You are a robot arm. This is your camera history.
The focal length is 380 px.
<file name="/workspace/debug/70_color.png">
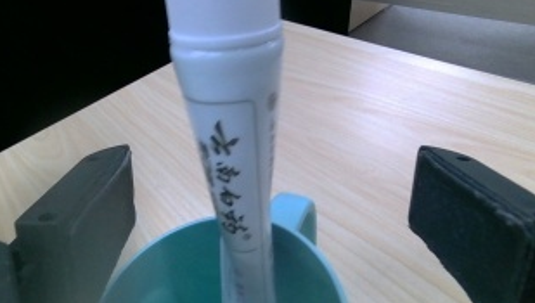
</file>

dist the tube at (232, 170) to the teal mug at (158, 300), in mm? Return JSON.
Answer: {"answer_mm": 92}
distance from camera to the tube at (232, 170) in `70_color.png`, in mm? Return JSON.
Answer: {"answer_mm": 93}
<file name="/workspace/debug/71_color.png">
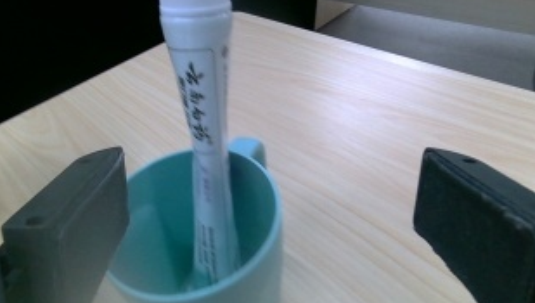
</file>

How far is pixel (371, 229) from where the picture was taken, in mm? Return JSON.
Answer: {"answer_mm": 273}
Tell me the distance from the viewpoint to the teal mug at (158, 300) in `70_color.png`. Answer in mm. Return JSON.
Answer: {"answer_mm": 155}
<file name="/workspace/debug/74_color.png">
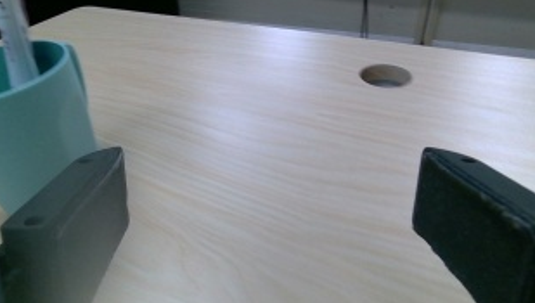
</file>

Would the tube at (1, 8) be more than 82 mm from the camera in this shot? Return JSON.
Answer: {"answer": true}
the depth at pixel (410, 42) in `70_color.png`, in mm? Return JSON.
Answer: {"answer_mm": 1778}
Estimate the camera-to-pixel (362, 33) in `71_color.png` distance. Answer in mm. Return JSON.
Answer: {"answer_mm": 1942}
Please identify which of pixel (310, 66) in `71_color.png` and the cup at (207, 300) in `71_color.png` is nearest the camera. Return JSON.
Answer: {"answer": "cup at (207, 300) in `71_color.png`"}
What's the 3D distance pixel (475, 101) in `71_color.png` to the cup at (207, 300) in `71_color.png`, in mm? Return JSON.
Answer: {"answer_mm": 335}
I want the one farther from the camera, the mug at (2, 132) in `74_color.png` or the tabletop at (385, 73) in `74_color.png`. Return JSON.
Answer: {"answer": "tabletop"}
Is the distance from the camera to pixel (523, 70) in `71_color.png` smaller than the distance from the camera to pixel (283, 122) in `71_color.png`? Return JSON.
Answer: {"answer": false}
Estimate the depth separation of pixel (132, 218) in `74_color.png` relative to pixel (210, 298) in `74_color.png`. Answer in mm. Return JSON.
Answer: {"answer_mm": 46}
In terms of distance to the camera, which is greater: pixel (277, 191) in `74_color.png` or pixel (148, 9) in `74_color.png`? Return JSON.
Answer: {"answer": "pixel (148, 9) in `74_color.png`"}
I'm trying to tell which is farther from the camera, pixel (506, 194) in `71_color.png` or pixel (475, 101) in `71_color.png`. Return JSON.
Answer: {"answer": "pixel (475, 101) in `71_color.png`"}
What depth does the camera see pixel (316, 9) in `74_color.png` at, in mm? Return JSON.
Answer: {"answer_mm": 1531}
